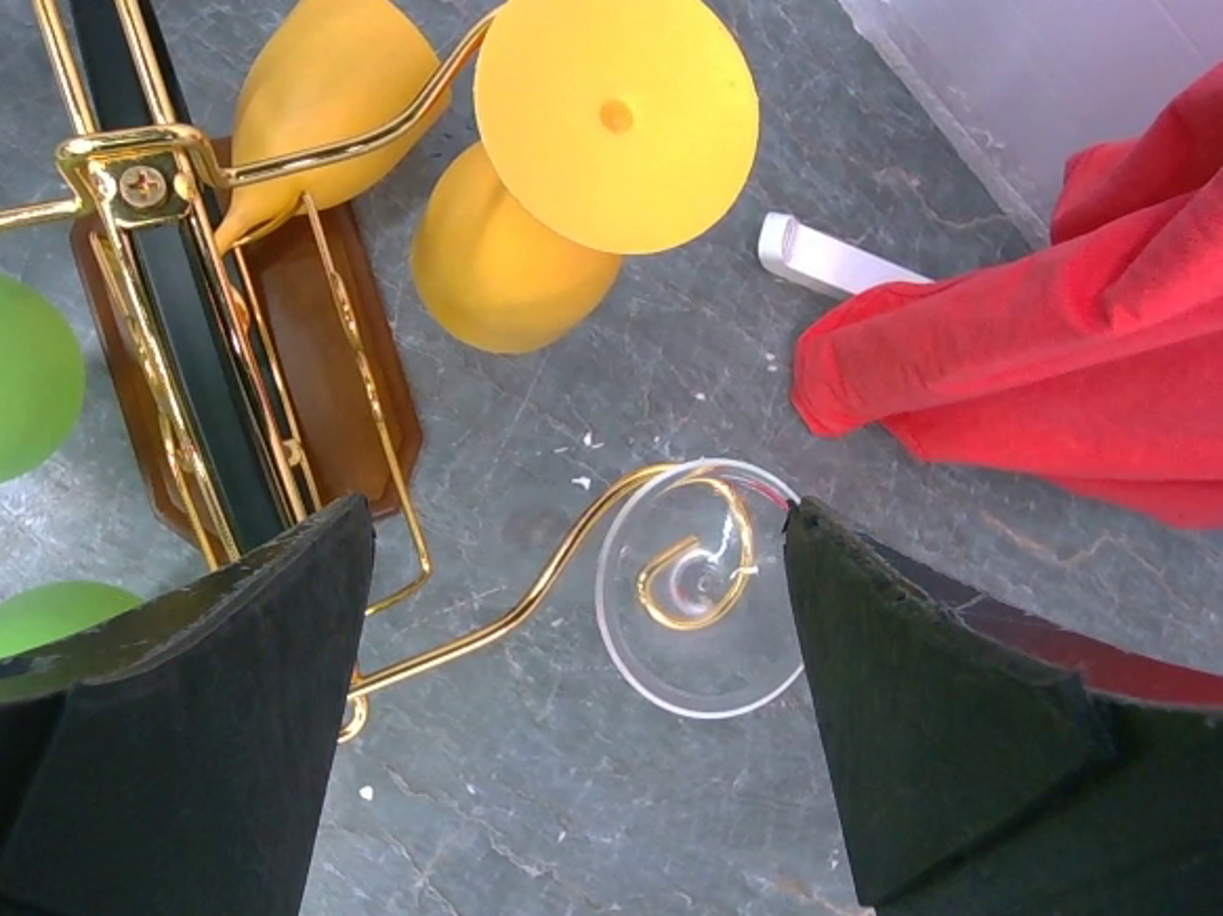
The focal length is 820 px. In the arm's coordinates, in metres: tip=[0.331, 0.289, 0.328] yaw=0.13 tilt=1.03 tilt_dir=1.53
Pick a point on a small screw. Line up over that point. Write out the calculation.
Small screw: pixel (139, 181)
Where the gripper would land: (425, 528)
Error right in the picture ≈ -0.079 m
Error up in the picture ≈ 0.065 m
Picture right, in the arm's axes = (cos(yaw), sin(yaw)) = (cos(0.13), sin(0.13)) = (0.992, 0.130)
Picture up, in the arm's axes = (-sin(yaw), cos(yaw)) = (-0.130, 0.992)
Move = error right * picture right + error up * picture up = -0.079 * (0.992, 0.130) + 0.065 * (-0.130, 0.992) = (-0.087, 0.054) m
Goal = tip + move = (0.331, 0.289) + (-0.087, 0.054) = (0.244, 0.343) m
Distance to move = sqrt((-0.087)^2 + 0.054^2) = 0.102 m
Already lined up (within 0.02 m)? 0.102 >= 0.02, so no
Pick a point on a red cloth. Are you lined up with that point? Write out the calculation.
Red cloth: pixel (1074, 335)
Where the gripper would land: (425, 528)
Error right in the picture ≈ 0.204 m
Error up in the picture ≈ 0.066 m
Picture right, in the arm's axes = (cos(yaw), sin(yaw)) = (cos(0.13), sin(0.13)) = (0.992, 0.130)
Picture up, in the arm's axes = (-sin(yaw), cos(yaw)) = (-0.130, 0.992)
Move = error right * picture right + error up * picture up = 0.204 * (0.992, 0.130) + 0.066 * (-0.130, 0.992) = (0.194, 0.092) m
Goal = tip + move = (0.331, 0.289) + (0.194, 0.092) = (0.525, 0.381) m
Distance to move = sqrt(0.194^2 + 0.092^2) = 0.215 m
Lined up (within 0.02 m)? 0.215 >= 0.02, so no
